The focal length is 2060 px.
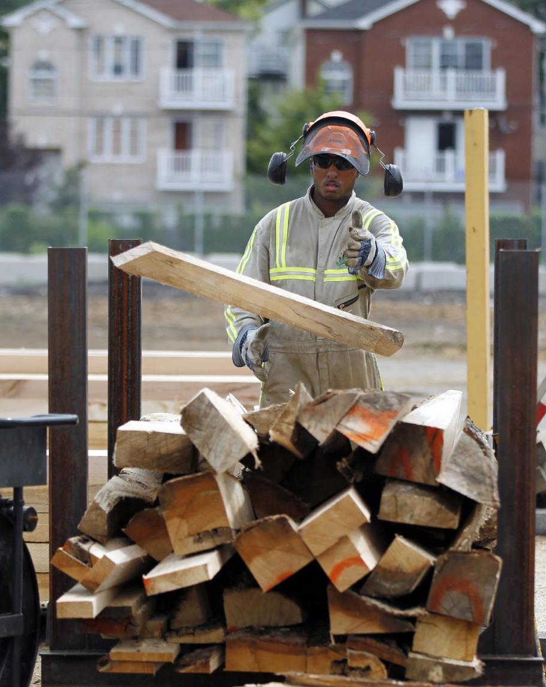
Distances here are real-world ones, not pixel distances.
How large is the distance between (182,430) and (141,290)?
1.45 meters

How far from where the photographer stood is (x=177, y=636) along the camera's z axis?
20.4ft

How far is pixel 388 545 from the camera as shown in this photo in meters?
6.25

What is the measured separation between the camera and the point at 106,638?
6490mm

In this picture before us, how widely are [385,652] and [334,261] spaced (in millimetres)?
2800

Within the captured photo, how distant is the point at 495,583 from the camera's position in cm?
580

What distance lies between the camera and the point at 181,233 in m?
51.6

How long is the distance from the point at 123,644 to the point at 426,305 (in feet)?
132

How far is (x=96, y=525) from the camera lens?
6.36 metres

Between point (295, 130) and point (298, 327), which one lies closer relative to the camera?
point (298, 327)

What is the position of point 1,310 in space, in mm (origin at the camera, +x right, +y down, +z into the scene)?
(-5941, -729, 45170)

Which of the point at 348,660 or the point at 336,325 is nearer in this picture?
the point at 348,660

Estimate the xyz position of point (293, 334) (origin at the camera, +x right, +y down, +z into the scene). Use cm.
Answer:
(8, -4, 845)

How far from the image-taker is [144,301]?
152ft

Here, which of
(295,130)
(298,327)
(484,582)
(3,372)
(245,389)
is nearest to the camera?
(484,582)

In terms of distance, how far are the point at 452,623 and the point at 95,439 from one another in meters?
4.89

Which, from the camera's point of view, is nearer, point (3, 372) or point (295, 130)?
point (3, 372)

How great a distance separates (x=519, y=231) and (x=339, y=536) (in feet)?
141

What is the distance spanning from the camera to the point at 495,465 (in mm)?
6479

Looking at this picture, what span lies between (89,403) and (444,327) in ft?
103

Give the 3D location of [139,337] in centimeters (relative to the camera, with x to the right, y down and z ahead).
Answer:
(-49, -2, 761)

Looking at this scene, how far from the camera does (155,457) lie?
6227 millimetres

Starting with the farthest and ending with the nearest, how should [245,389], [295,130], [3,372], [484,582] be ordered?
[295,130], [3,372], [245,389], [484,582]
